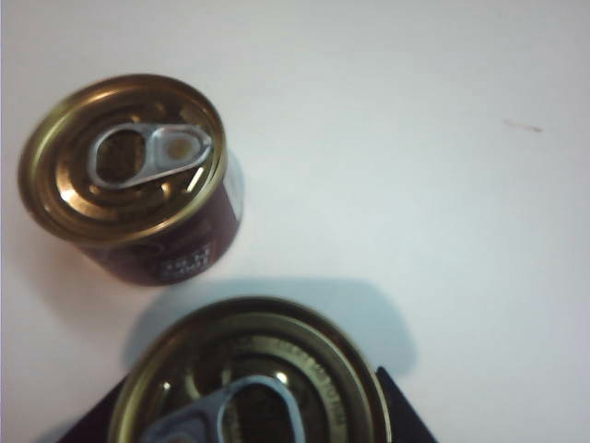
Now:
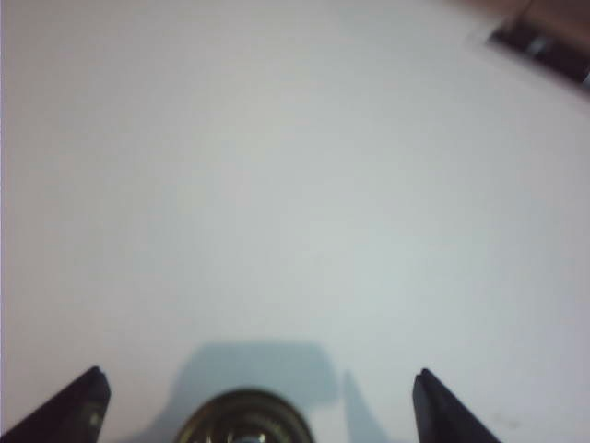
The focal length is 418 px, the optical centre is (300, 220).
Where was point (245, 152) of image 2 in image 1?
out of view
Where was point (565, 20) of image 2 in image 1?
out of view
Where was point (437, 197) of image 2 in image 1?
out of view
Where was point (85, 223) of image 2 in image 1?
out of view
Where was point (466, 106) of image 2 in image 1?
out of view
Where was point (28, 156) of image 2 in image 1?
out of view
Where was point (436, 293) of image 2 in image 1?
[421, 18]
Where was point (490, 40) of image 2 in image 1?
out of view
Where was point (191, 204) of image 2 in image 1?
out of view
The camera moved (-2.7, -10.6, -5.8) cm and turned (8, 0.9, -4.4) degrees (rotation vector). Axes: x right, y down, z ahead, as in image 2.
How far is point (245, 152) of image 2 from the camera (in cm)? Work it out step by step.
In image 1: out of view, so can't triangulate
Depth ~ 32.0 cm
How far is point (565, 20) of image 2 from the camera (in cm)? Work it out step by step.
In image 1: out of view, so can't triangulate
Depth ~ 42.8 cm
